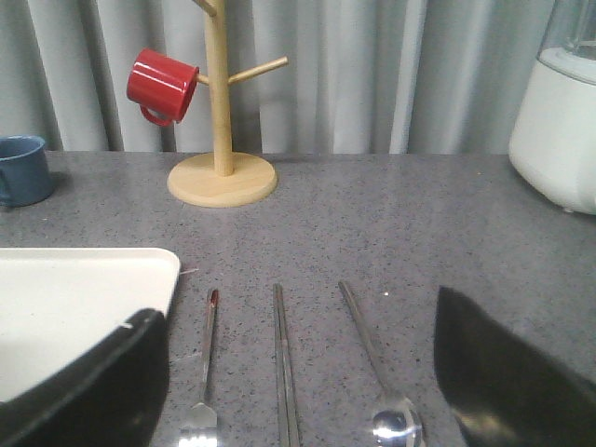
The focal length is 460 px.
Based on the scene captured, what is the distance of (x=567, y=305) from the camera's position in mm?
442

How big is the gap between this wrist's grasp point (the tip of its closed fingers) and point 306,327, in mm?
301

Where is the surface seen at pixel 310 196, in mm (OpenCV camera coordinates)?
(20, -21, 612)

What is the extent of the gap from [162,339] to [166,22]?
2.102 feet

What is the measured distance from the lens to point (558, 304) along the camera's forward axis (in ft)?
1.453

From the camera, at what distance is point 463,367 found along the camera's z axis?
100mm

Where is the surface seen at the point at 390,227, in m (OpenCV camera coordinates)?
(0.115, 0.018, 0.552)

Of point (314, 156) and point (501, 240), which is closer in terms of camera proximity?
point (501, 240)

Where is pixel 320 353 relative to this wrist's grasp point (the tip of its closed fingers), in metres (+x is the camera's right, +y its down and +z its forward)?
(0.018, 0.086, 0.268)

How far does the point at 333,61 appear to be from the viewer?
672 mm

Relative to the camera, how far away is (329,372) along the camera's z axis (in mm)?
367

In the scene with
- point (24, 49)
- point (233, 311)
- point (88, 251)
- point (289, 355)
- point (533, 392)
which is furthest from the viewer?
point (24, 49)

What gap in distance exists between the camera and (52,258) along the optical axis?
18.77 inches

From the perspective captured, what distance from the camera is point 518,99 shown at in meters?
0.700

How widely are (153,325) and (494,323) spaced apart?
0.246 feet

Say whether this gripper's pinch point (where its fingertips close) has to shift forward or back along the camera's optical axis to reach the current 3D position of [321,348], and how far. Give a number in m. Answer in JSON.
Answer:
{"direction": "forward", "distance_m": 0.272}

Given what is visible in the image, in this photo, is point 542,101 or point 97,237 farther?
point 542,101

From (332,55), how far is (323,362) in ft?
1.503

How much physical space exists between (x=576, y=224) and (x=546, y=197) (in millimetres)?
68

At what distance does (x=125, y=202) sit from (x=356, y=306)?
0.331 metres

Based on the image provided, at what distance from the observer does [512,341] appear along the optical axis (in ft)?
0.296

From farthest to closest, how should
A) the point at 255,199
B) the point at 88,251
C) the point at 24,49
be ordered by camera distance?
the point at 24,49
the point at 255,199
the point at 88,251

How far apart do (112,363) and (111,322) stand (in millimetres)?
350

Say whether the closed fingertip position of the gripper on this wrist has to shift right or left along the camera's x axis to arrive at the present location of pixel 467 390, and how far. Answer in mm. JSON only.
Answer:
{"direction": "right", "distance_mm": 34}

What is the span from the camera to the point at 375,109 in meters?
0.723

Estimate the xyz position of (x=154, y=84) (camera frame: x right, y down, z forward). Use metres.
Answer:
(-0.166, -0.151, 0.542)

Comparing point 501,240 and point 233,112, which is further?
point 233,112
